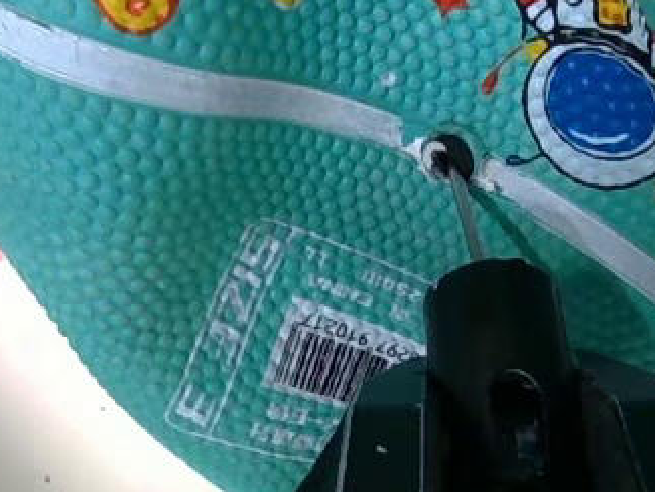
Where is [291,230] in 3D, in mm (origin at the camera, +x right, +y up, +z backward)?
(-5, 2, -112)

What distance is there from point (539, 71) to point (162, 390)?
66 mm

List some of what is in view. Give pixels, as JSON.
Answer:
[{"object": "thin needle", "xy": [466, 216]}]

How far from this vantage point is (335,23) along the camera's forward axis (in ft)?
0.339

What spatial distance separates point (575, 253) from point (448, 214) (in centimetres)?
1.9

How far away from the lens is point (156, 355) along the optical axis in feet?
0.357

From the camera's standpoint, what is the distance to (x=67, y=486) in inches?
6.98

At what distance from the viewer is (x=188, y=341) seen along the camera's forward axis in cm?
10.9

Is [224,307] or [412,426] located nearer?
[412,426]

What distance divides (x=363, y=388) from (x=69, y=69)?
4.8cm

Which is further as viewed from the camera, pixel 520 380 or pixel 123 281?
pixel 123 281

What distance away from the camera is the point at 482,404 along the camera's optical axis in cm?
8.2

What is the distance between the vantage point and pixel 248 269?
110mm

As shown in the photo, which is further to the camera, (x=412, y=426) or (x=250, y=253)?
(x=250, y=253)

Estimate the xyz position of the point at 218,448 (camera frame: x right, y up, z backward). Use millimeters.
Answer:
(-15, -29, -111)

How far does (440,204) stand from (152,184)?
39mm

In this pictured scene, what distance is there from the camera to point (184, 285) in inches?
4.21

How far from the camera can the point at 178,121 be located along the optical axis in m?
0.098
